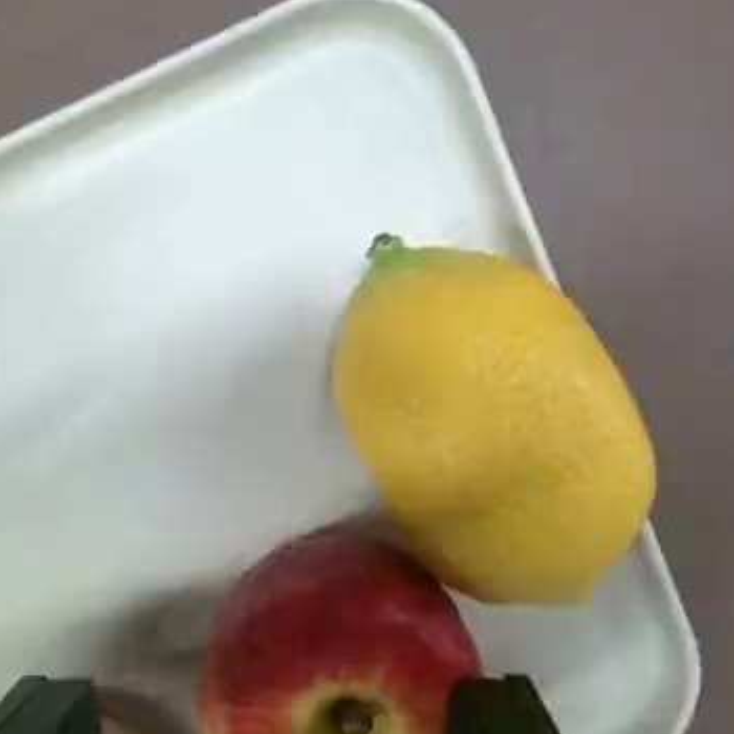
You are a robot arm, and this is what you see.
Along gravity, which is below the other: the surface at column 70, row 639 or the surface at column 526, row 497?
The one that's lower is the surface at column 70, row 639.
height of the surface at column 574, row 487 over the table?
The surface at column 574, row 487 is 60 mm above the table.
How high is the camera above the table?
The camera is 218 mm above the table.
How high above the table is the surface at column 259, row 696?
Measured up from the table, the surface at column 259, row 696 is at 57 mm.
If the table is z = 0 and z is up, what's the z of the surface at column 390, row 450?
The surface at column 390, row 450 is 53 mm above the table.
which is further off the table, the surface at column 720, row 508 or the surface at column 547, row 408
The one that's higher is the surface at column 547, row 408.
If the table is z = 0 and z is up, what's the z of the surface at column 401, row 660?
Measured up from the table, the surface at column 401, row 660 is at 55 mm.
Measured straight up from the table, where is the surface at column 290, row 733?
Measured up from the table, the surface at column 290, row 733 is at 58 mm.
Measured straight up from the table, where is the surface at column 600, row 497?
Measured up from the table, the surface at column 600, row 497 is at 58 mm.
